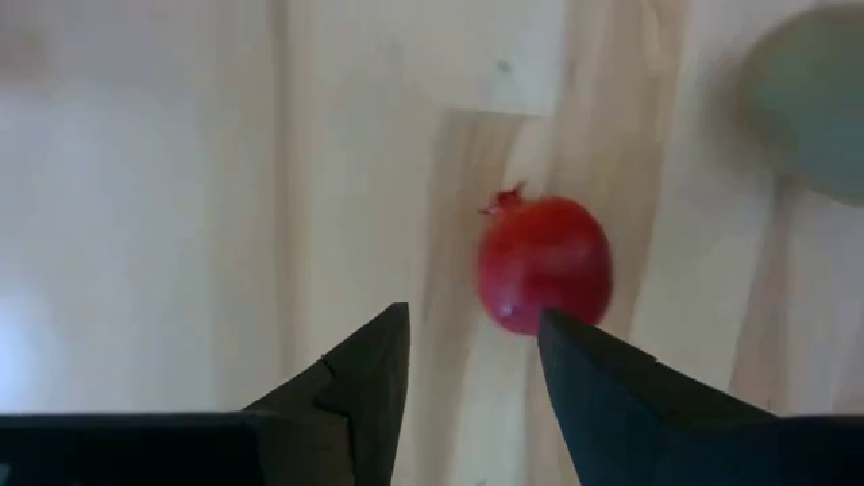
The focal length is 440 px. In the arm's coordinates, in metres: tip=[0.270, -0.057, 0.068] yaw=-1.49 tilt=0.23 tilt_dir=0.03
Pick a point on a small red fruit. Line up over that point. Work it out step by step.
Small red fruit: pixel (544, 257)
Spot straight below the gripper: (460, 277)
Offset right in the image ≈ 0.022 m
Offset up in the image ≈ 0.013 m
Image right, in the arm's axes = (cos(yaw), sin(yaw)) = (cos(-1.49), sin(-1.49)) = (0.081, -0.997)
Image up, in the arm's axes = (-sin(yaw), cos(yaw)) = (0.997, 0.081)
Move = offset right · image right + offset up · image up = 0.022 · (0.081, -0.997) + 0.013 · (0.997, 0.081) = (0.015, -0.021) m
Target = tip + move = (0.270, -0.057) + (0.015, -0.021) = (0.285, -0.078) m
Distance to move = √(0.015² + (-0.021)²) = 0.026 m
Already lined up (within 0.02 m)? 0.026 ≥ 0.02, so no
